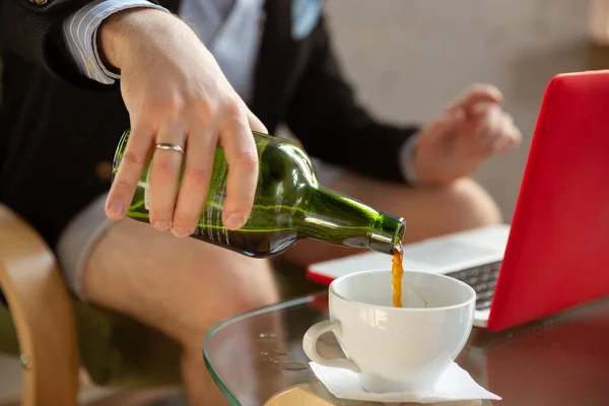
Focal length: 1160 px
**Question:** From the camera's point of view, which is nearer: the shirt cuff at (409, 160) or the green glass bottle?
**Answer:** I'd say the green glass bottle.

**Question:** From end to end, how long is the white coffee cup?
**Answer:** Approximately 4.7 in.

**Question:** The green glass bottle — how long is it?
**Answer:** 8.9 in end to end.

